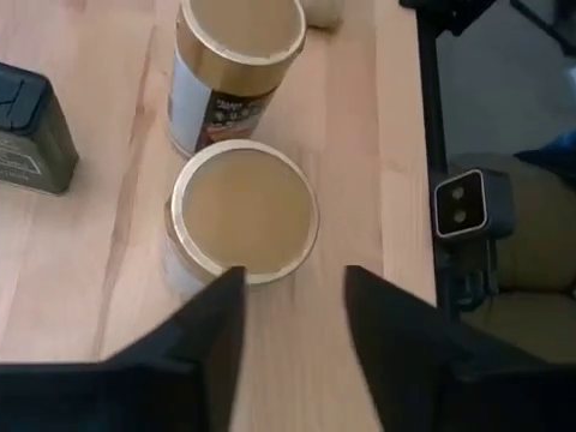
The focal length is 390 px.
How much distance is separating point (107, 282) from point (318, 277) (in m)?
0.14

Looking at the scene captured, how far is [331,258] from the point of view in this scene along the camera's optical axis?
0.28 metres

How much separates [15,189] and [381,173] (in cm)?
25.7

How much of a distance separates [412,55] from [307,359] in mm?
282

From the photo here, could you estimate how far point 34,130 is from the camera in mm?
162

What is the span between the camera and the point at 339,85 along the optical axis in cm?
32.7

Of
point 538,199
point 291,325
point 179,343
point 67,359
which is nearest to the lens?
point 179,343

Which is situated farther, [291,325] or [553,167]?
[553,167]

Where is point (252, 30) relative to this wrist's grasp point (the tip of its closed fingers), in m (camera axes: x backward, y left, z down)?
(-0.065, 0.017, -0.104)

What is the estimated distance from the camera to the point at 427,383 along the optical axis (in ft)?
0.21

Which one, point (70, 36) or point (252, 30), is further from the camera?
point (70, 36)

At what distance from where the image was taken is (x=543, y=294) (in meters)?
0.60

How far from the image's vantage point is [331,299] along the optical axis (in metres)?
0.27

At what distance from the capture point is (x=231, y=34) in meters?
0.17

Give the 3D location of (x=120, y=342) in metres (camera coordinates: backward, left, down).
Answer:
(-0.218, 0.098, 0.074)

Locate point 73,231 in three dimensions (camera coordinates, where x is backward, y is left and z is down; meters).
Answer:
(-0.226, 0.130, 0.009)

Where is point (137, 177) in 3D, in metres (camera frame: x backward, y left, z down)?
(-0.248, 0.099, -0.026)

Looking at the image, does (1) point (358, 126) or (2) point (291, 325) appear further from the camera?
(1) point (358, 126)

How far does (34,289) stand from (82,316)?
31 mm

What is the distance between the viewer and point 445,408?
60mm

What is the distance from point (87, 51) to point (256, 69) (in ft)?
0.53

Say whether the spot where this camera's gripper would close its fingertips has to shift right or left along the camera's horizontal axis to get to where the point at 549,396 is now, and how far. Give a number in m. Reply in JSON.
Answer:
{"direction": "right", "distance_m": 0.026}

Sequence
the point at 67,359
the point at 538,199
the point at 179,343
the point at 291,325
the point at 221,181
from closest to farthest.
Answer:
the point at 179,343, the point at 221,181, the point at 67,359, the point at 291,325, the point at 538,199

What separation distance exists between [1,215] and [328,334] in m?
0.22

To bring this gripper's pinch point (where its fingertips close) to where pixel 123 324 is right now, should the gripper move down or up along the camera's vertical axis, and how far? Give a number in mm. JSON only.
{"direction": "down", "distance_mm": 44}

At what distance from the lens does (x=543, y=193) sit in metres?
0.60

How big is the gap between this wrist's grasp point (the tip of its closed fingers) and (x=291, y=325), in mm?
156
